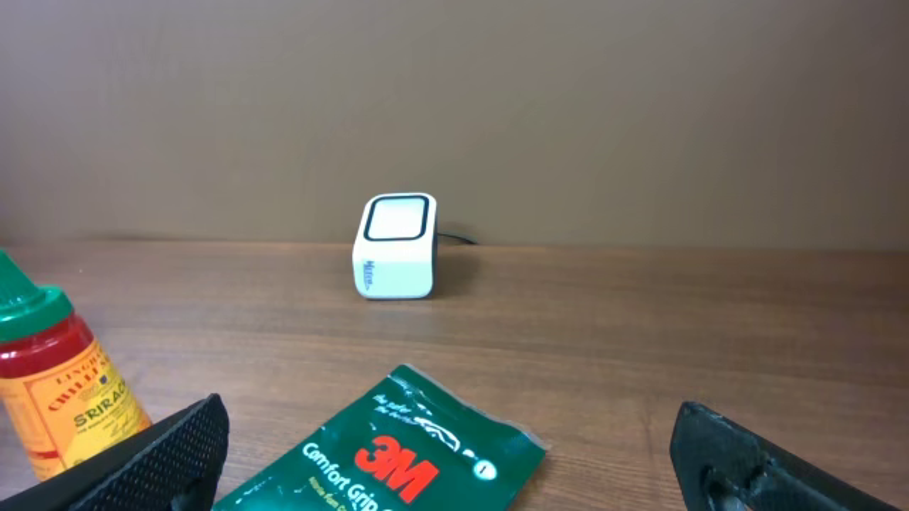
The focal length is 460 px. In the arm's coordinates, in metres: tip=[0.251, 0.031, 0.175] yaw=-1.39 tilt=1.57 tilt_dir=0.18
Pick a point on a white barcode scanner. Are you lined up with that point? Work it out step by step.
White barcode scanner: at (395, 236)
Spot straight below the gripper: below the picture
Error right in the picture: about -0.071 m
Error up in the picture: about 0.411 m
Picture right, in the arm's axes = (cos(yaw), sin(yaw)) = (cos(-1.39), sin(-1.39)) = (0.180, -0.984)
Picture up, in the arm's axes = (-sin(yaw), cos(yaw)) = (0.984, 0.180)
Move = error right * picture right + error up * picture up = -0.071 * (0.180, -0.984) + 0.411 * (0.984, 0.180) = (0.392, 0.144) m
Goal = tip + move = (0.251, 0.031) + (0.392, 0.144) = (0.643, 0.175) m
Length of the move = sqrt(0.392^2 + 0.144^2) = 0.418 m
Lined up (within 0.02 m)? 0.418 >= 0.02, so no
